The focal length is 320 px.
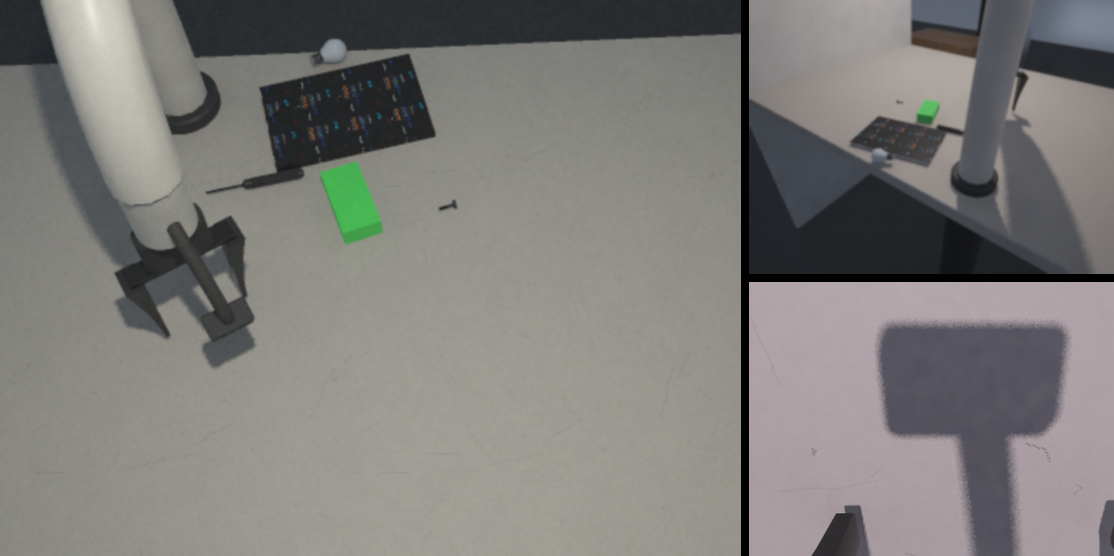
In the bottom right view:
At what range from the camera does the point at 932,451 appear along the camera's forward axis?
0.328 ft

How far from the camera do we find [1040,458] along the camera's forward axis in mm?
101

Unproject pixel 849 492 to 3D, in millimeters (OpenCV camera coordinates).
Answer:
(-27, 25, 106)

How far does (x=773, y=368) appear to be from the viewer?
0.298ft

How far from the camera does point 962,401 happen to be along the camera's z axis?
9.4 cm

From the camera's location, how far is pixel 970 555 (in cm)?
11.7

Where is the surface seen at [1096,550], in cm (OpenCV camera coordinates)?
(6.3, 5.0, 11.5)

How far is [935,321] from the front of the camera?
85 millimetres

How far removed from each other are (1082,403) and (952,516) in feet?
0.184

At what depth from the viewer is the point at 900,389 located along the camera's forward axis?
0.093 m

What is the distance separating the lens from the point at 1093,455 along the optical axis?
0.100 m

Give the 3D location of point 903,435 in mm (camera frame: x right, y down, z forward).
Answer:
(-9, 5, 98)

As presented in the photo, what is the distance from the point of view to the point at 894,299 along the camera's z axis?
84 mm
